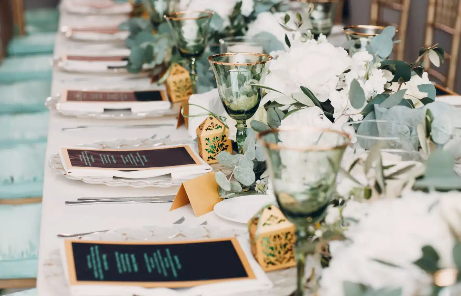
If you measured the gold favor box seen at (272, 239) with a tape, what would you get along its longest side?
A: 0.040 m
B: 0.239 m
C: 0.073 m
D: 0.132 m
C: 0.073 m
How broad is the gold favor box seen at (272, 239)?
A: 0.104 m
B: 0.052 m
B: 0.052 m
Which is farther out, the gold favor box seen at (272, 239) or the gold-rimmed glass seen at (240, 86)?
A: the gold-rimmed glass
B: the gold favor box
A: the gold-rimmed glass
